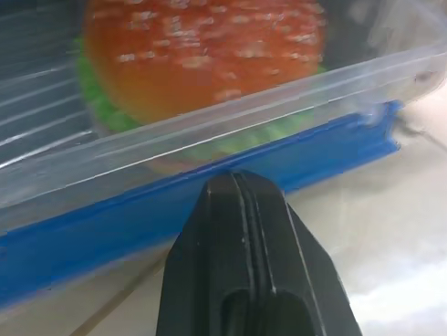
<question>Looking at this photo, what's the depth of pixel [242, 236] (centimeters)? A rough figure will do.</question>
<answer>7</answer>
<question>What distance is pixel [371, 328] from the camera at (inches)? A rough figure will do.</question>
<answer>6</answer>
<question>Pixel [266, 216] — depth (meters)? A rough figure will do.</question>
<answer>0.07</answer>
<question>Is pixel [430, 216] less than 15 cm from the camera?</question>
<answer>No</answer>
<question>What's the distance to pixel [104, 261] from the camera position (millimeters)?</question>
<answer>121</answer>
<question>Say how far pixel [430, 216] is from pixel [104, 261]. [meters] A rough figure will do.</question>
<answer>0.16</answer>
